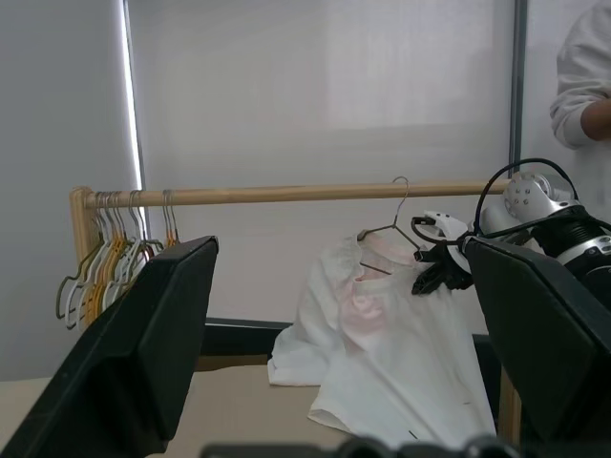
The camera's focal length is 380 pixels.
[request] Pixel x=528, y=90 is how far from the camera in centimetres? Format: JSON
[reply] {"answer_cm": 91.8}
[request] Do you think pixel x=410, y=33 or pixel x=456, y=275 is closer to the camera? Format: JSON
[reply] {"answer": "pixel x=456, y=275"}
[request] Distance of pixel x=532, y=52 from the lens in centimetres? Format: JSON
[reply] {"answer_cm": 90.9}
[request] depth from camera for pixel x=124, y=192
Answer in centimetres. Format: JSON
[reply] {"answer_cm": 70.9}
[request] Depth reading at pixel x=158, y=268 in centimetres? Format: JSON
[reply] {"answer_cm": 7.6}
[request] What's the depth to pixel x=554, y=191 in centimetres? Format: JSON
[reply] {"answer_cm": 39.5}
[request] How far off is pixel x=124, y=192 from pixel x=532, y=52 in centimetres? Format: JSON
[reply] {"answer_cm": 98.3}
